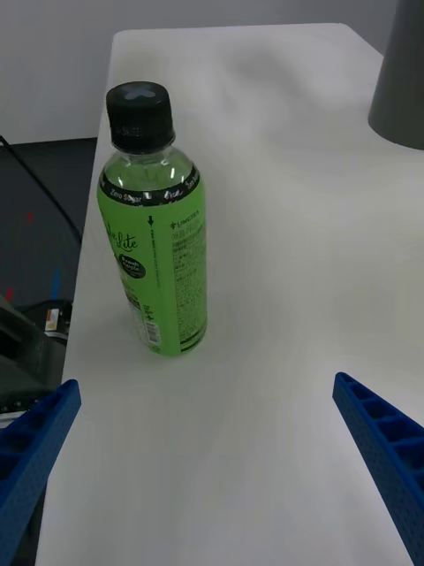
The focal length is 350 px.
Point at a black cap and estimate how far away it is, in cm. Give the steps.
Position in the image: (138, 113)
Opposite edges: (134, 81), (145, 153)
Apparent size = sqrt((145 - 134)^2 + (153 - 81)^2) = 73 px
Actual size: about 3.4 cm
Depth = focal length * actual size / apparent size = 350 * 3.4 / 73 = 16.3 cm
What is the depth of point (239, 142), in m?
0.528
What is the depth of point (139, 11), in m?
1.543
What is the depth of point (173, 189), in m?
0.181
